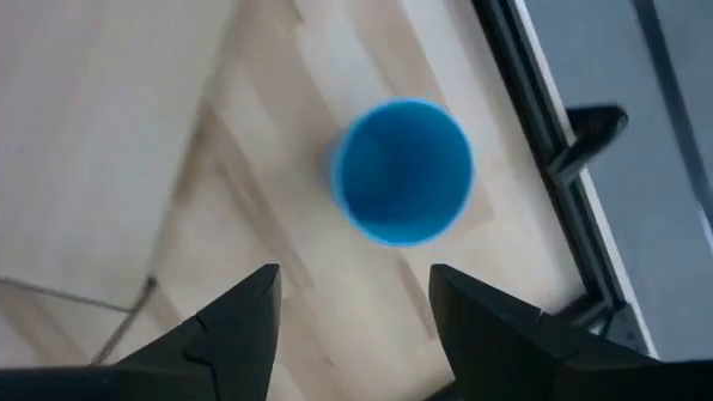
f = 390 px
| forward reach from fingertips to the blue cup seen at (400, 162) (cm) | 19.2 |
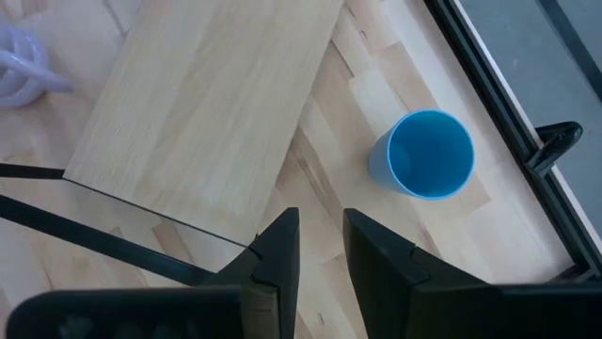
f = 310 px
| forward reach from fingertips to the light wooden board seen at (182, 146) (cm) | 19.7 |
